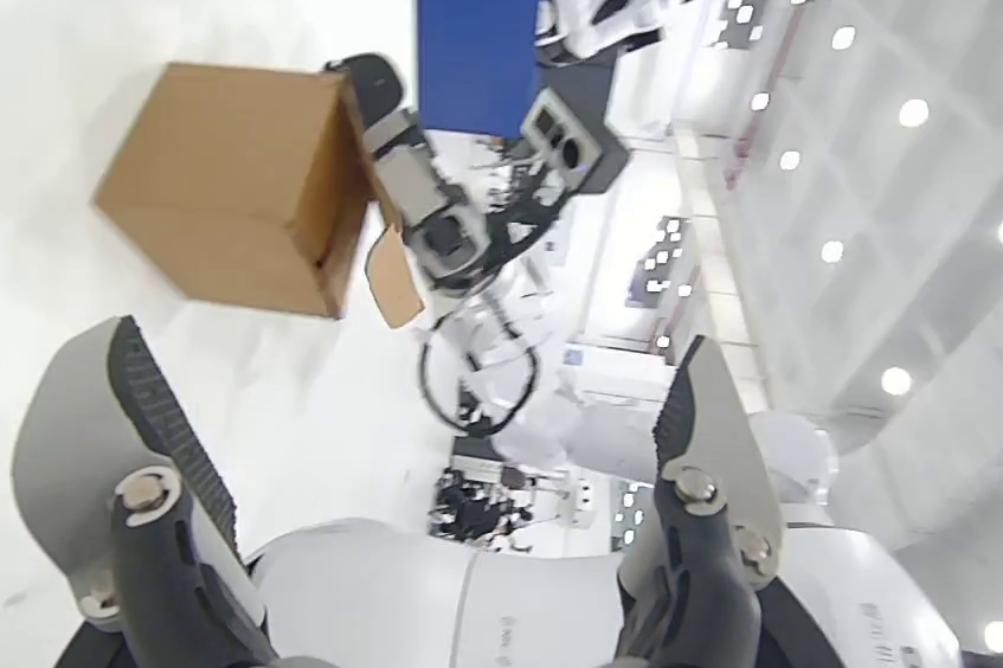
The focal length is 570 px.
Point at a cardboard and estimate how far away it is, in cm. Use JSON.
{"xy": [243, 181], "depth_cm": 21.5}
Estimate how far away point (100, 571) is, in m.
0.077
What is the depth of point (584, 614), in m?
0.479
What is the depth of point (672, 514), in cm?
8.7
